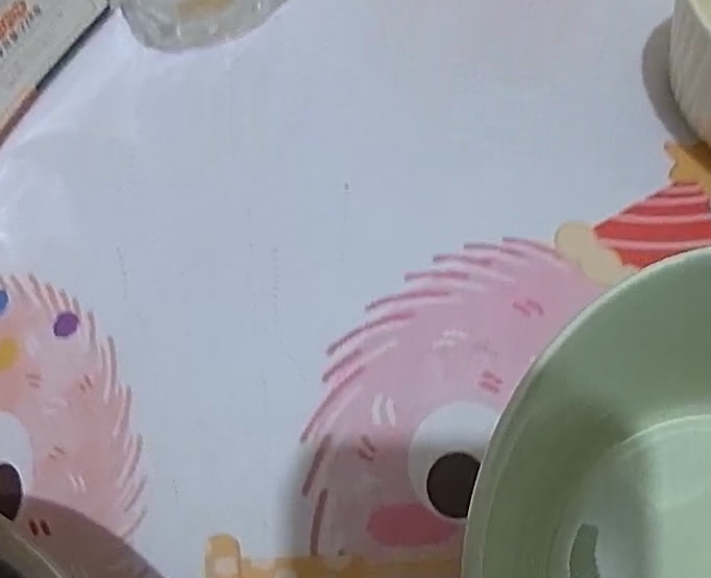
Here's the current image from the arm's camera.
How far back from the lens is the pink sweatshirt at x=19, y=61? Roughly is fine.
I'd need a view that shows the pink sweatshirt, and this one doesn't.

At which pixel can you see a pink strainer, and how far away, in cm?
No pink strainer in view, so I can't say.

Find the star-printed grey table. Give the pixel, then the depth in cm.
This photo doesn't show any star-printed grey table.

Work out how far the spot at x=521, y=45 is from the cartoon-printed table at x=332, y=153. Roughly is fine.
Around 9 centimeters, point to point.

